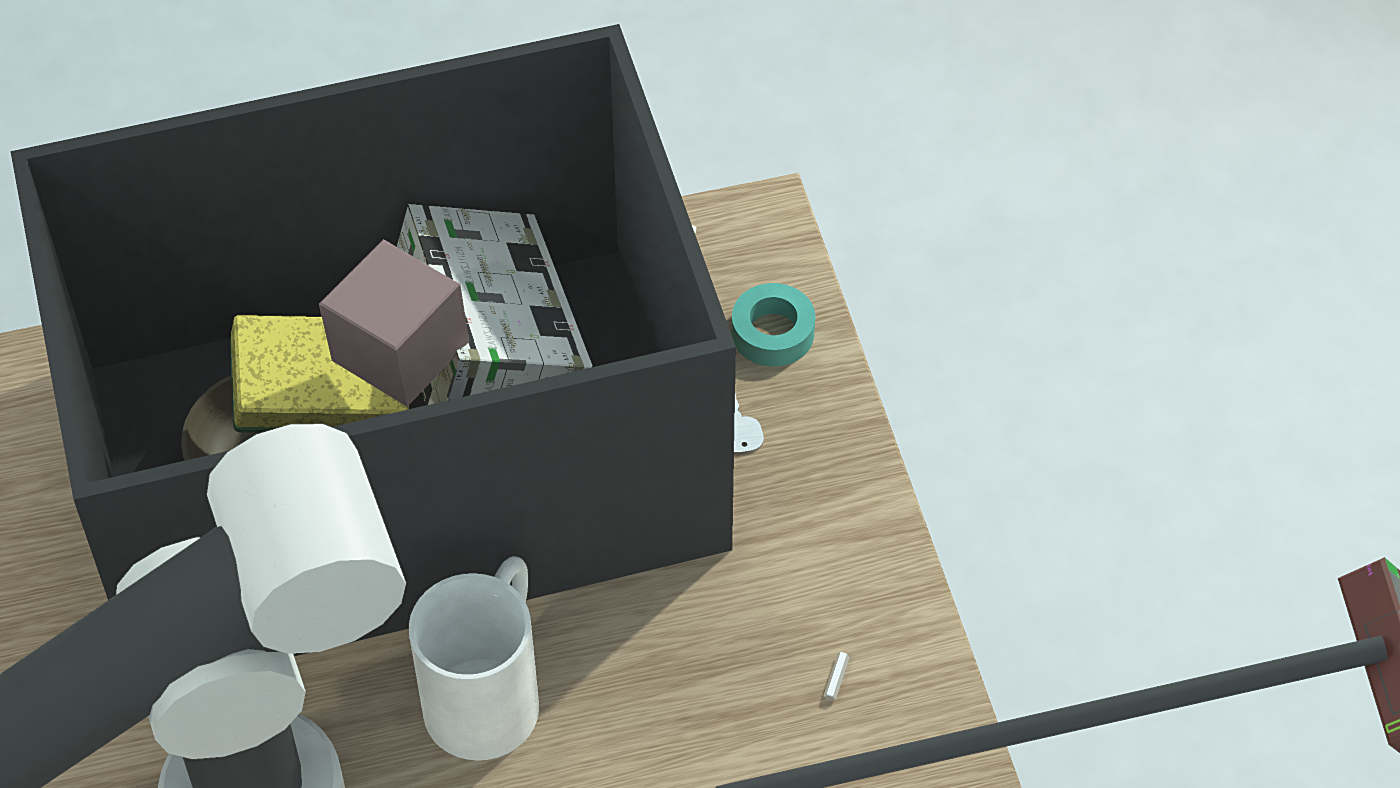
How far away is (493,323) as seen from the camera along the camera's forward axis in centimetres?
169.4

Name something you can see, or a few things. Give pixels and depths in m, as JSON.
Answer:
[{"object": "block", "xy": [394, 322], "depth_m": 1.605}]

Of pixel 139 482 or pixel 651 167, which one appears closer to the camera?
pixel 139 482

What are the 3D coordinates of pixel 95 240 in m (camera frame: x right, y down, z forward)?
(-0.381, -0.097, 1.724)

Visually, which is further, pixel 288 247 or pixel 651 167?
pixel 288 247

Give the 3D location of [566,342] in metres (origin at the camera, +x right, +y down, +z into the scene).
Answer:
(-0.083, -0.032, 1.700)

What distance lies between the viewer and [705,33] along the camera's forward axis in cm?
303.4

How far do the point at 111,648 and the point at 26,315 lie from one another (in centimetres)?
145.2

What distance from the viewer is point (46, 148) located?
1.65 metres

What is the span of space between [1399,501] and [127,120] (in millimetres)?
1393

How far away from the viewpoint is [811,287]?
1.87 m

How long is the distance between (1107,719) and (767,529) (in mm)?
497

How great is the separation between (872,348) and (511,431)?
124.8 cm

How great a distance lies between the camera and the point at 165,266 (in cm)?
176.3

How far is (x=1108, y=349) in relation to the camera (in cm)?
278.5

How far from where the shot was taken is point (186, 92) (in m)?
2.98

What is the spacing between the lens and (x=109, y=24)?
3042 mm

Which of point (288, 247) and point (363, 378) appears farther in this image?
point (288, 247)
